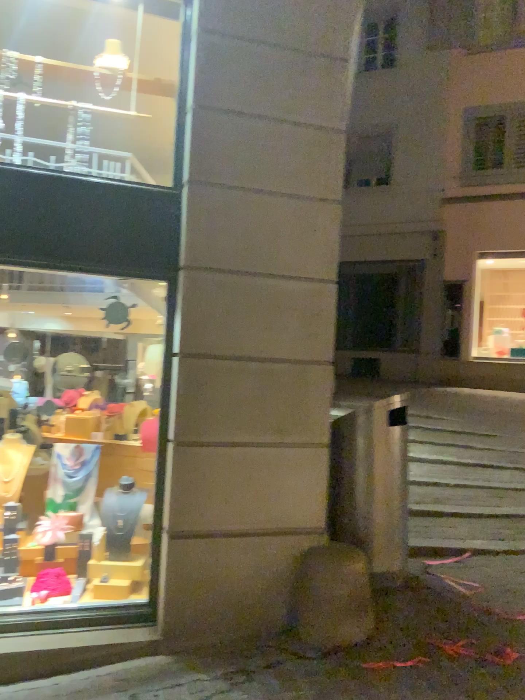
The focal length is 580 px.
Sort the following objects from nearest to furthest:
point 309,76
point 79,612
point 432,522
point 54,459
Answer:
point 79,612 → point 309,76 → point 54,459 → point 432,522

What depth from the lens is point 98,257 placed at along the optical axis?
10.3 feet

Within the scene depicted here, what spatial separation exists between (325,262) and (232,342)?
0.71 meters

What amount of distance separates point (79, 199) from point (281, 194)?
43.5 inches

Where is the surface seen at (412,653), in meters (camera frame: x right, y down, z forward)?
(0.75, 1.55, 2.89)

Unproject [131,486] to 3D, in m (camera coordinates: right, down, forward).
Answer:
(-0.78, 0.87, 3.50)

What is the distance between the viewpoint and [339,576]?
10.3ft

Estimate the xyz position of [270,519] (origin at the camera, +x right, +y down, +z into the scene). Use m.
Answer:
(0.05, 0.99, 3.24)

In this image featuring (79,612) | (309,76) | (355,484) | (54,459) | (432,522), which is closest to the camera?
(79,612)

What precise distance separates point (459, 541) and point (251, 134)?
3148mm

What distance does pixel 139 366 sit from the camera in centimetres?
329

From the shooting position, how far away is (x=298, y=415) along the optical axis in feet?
10.8

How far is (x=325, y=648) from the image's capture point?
296 centimetres

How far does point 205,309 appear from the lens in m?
3.16

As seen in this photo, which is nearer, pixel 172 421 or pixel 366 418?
pixel 172 421

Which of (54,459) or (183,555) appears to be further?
(54,459)

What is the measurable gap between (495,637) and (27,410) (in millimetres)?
2705

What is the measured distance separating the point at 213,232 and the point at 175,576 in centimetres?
185

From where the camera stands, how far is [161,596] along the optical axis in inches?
121

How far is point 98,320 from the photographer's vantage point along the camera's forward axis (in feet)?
10.5

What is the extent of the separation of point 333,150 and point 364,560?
2.46 m

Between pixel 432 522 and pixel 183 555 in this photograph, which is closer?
pixel 183 555

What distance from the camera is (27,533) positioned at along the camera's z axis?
140 inches
